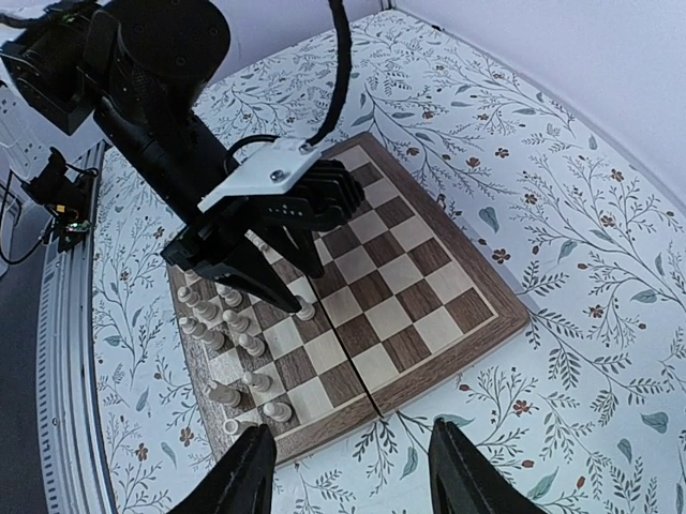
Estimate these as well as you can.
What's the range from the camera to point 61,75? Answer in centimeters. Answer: 15.9 centimeters
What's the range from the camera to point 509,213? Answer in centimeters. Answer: 34.8 centimeters
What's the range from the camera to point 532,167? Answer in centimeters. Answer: 37.2 centimeters
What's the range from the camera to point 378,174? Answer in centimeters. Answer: 38.3 centimeters
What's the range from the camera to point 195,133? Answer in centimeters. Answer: 21.3 centimeters
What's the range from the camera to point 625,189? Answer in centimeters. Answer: 32.7 centimeters
